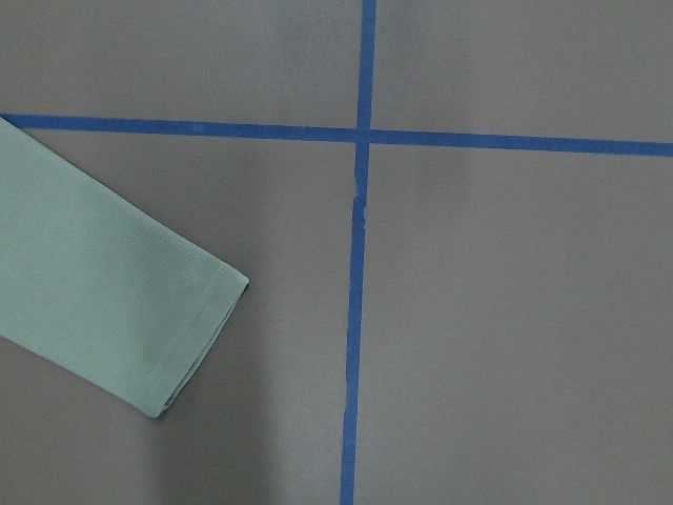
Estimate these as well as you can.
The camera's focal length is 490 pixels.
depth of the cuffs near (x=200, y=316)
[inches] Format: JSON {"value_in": 14.1}
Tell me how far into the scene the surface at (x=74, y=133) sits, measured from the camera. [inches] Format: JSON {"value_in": 13.9}
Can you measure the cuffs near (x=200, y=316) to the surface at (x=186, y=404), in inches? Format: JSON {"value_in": 2.6}
